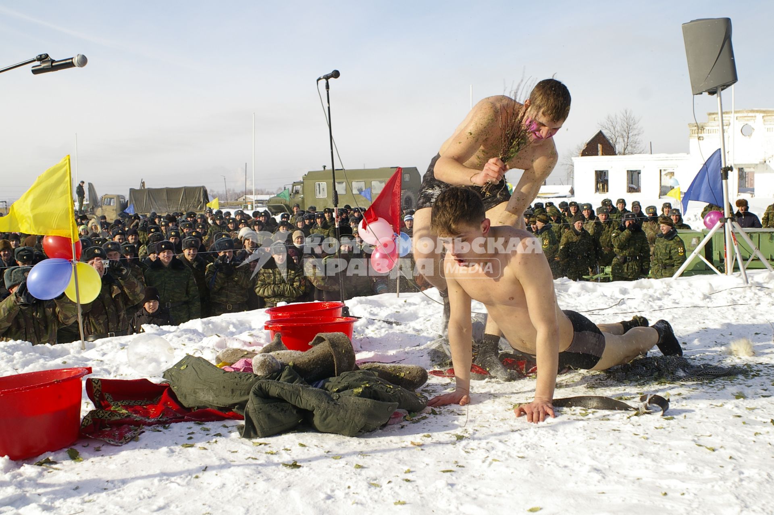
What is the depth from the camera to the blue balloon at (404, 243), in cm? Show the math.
Opposite edges: (400, 231), (404, 256)
Real size parallel to the image plane ≈ 33.7 cm
Size in the image = √((404 - 400)² + (256 - 231)²) = 25 px
Focal length ≈ 590 px
Distance from the camera = focal length · real size / size in the image = 590 · 33.7 / 25 = 795.3 cm
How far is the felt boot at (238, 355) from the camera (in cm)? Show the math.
Opposite edges: (216, 355), (255, 355)
Real size parallel to the image plane ≈ 27.7 cm
Size in the image = 255 - 216 = 39 px
Distance from the camera = focal length · real size / size in the image = 590 · 27.7 / 39 = 419.1 cm
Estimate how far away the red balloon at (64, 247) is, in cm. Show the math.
Opposite edges: (42, 246), (81, 250)
Real size parallel to the image plane ≈ 37.8 cm
Size in the image = √((81 - 42)² + (250 - 246)²) = 39 px
Distance from the camera = focal length · real size / size in the image = 590 · 37.8 / 39 = 571.8 cm
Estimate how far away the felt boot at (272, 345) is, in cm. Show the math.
Opposite edges: (259, 352), (287, 347)
Real size parallel to the image plane ≈ 20.3 cm
Size in the image = √((287 - 259)² + (352 - 347)²) = 28 px
Distance from the camera = focal length · real size / size in the image = 590 · 20.3 / 28 = 427.8 cm
